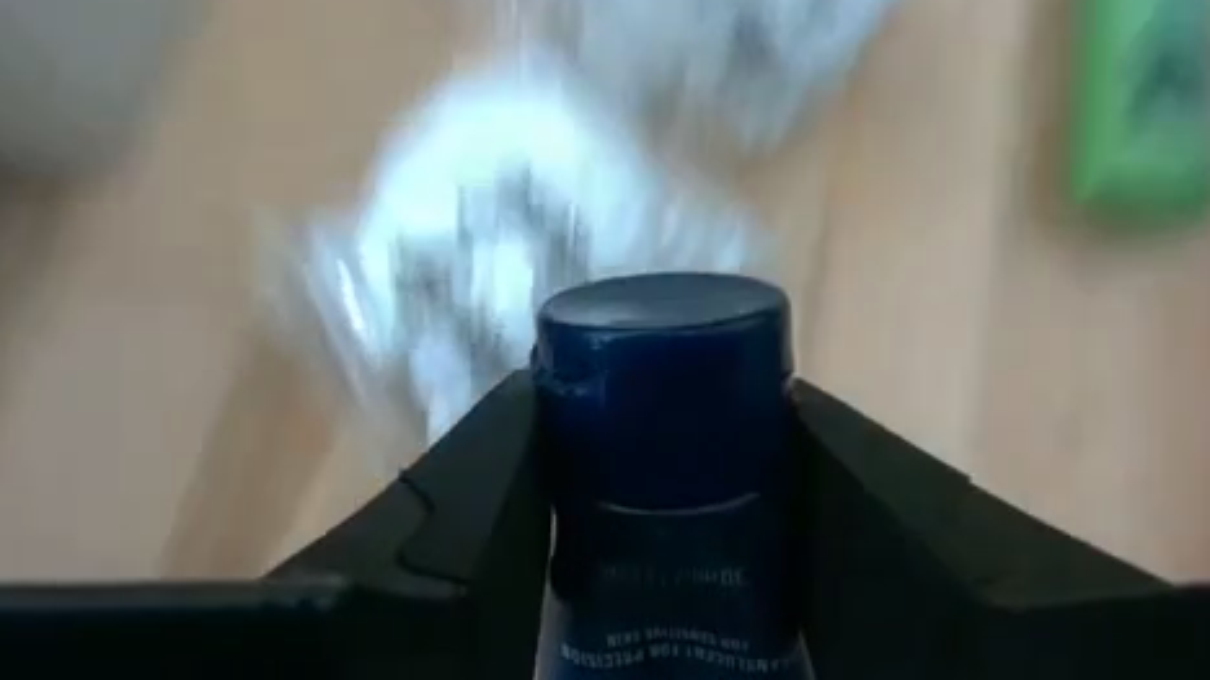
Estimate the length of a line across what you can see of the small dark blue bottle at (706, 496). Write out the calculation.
Real size ≈ 2.5 cm
Opposite edges: (554, 500), (790, 495)
Size in pixels = √((790 - 554)² + (500 - 495)²) = 236 px
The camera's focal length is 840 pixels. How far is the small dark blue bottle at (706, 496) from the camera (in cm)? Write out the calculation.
Distance = focal length · real size / size in pixels = 840 · 2.5 / 236 = 8.9 cm
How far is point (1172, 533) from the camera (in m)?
0.206
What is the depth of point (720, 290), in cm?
9.8
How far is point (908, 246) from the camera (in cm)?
22.0
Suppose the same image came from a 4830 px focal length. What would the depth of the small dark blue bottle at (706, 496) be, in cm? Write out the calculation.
Distance = focal length · real size / size in pixels = 4830 · 2.5 / 236 = 51.2 cm
